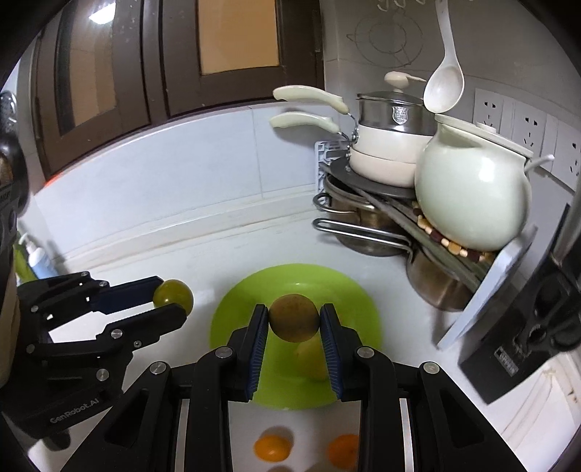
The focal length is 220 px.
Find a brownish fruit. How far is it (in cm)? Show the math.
Pixel: (293, 317)
Edge pixels: (294, 293), (294, 342)
Span in the image = 342 − 293 = 49 px
Physical span ≈ 2.6 cm
Distance from the camera = focal length × physical span / span in the image = 220 × 2.6 / 49 = 11.7 cm
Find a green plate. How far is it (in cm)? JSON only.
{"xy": [283, 387], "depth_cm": 21.2}
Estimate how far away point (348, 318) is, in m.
0.283
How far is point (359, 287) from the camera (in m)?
0.308
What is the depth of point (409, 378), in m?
0.062
